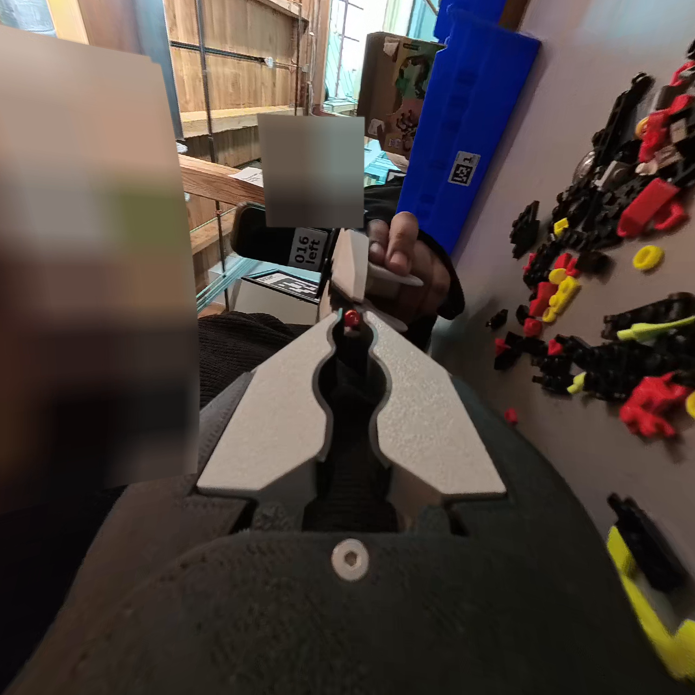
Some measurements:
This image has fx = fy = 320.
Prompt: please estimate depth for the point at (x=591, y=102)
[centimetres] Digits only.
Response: 17.8

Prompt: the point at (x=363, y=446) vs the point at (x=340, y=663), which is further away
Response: point at (x=363, y=446)

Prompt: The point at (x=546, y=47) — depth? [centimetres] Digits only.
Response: 29.8

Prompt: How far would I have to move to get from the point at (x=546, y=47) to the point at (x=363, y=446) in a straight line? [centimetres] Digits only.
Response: 42.3

